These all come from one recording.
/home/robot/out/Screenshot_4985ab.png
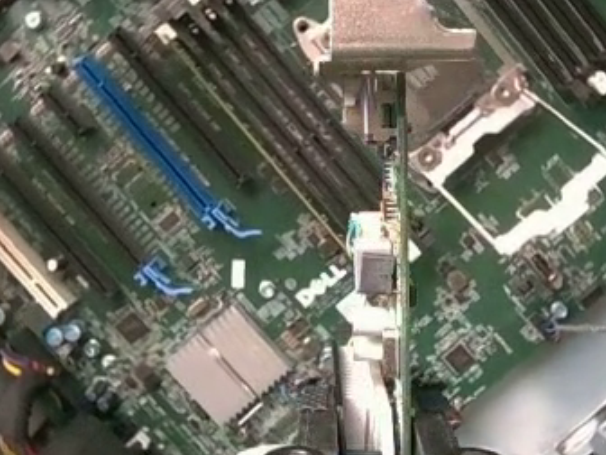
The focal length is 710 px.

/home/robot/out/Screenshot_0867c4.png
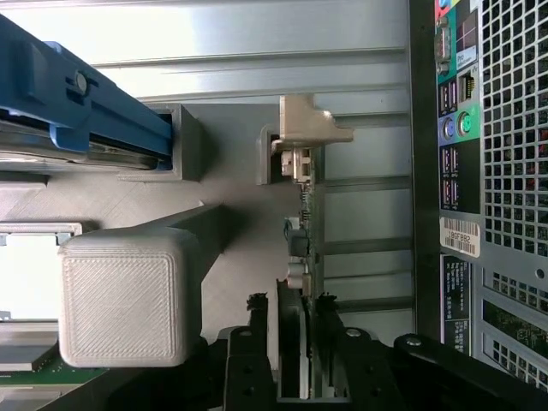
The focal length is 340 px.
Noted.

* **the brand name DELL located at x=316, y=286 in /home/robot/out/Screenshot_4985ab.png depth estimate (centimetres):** 34.0
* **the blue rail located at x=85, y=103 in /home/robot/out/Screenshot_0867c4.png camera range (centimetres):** 8.5
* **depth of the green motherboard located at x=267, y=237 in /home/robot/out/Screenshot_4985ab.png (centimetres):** 33.8
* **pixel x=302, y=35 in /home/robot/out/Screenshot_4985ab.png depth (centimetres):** 32.5
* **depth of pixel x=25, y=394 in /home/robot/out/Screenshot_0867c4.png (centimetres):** 21.3
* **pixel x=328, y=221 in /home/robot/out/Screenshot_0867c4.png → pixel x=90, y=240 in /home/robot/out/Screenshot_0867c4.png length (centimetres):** 16.3
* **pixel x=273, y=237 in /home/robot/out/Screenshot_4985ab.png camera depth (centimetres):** 33.8
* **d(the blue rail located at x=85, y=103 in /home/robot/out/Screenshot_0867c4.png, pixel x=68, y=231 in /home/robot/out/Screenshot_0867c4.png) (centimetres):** 13.8
